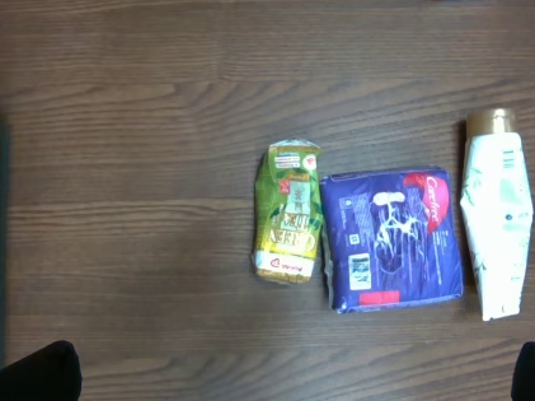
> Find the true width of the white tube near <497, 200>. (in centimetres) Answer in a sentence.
To grasp the white tube near <497, 200>, the gripper must open about 6.5 cm.
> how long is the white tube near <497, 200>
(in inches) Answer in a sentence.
The overall length of the white tube near <497, 200> works out to 8.1 in.
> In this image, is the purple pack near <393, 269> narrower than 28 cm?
Yes.
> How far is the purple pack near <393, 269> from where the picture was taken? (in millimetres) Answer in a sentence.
The purple pack near <393, 269> has a depth from the camera of 376 mm.
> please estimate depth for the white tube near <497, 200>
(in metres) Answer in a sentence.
The white tube near <497, 200> sits 0.412 m from the camera.
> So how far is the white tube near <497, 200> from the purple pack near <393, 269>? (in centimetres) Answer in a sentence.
A string stretched from the white tube near <497, 200> to the purple pack near <393, 269> would measure 13.6 cm.
